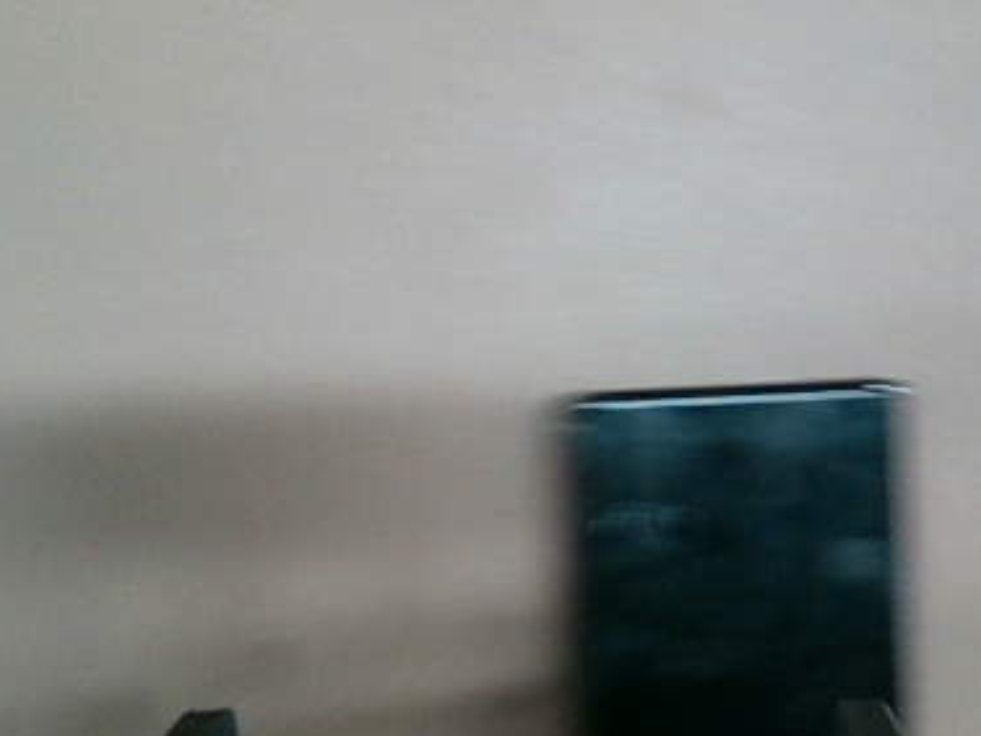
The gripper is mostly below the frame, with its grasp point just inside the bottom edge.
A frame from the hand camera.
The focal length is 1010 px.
the long black phone at (735, 659) L/R of the gripper - Right.
approach-axis distance from fingertips to the long black phone at (735, 659) - 0.05 meters.
